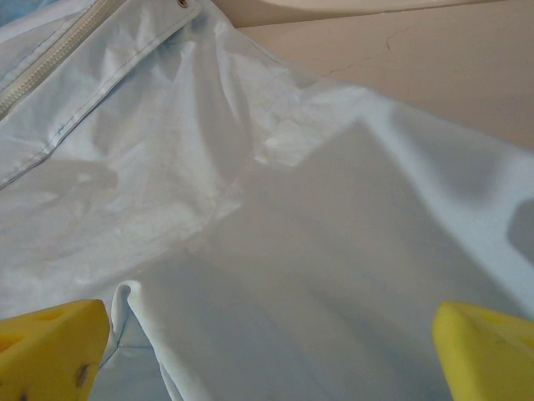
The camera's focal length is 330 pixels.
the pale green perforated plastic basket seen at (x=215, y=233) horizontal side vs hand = Not in this picture
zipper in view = Yes
